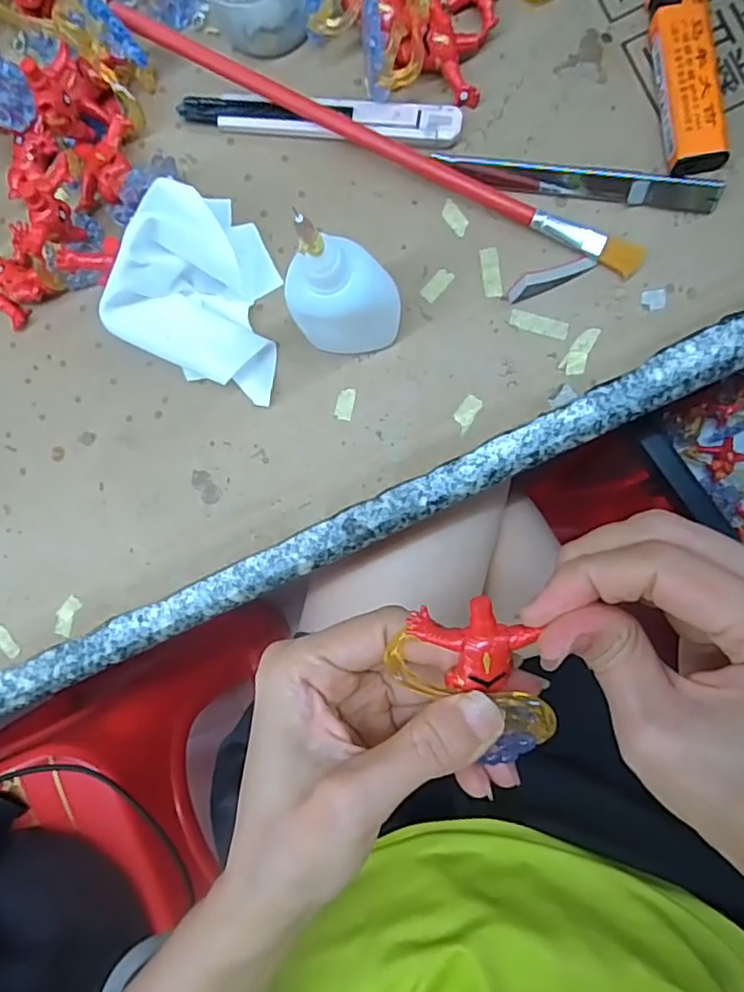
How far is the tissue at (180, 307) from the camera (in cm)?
26.8
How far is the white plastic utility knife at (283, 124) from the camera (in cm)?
28.3
